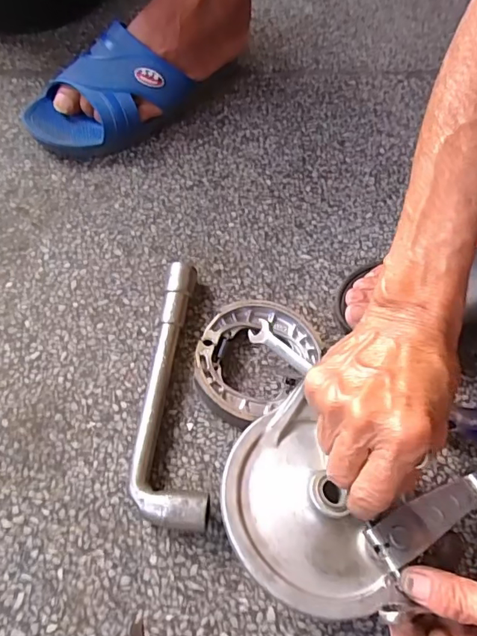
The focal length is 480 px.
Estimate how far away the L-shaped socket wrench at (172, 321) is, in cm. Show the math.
Opposite edges: (173, 262), (189, 531)
Actual size across the line of sight ≈ 21.3 cm
Size in the image = √((189 − 173)² + (531 − 262)²) = 269 px
Depth = focal length × actual size ÷ size in the image = 480 × 21.3 ÷ 269 = 38.0 cm
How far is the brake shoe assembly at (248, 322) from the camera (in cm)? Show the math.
Opposite edges: (294, 312), (208, 407)
Actual size across the line of sight ≈ 10.4 cm
Size in the image = √((294 − 208)² + (407 − 312)²) = 128 px
Depth = focal length × actual size ÷ size in the image = 480 × 10.4 ÷ 128 = 39.0 cm
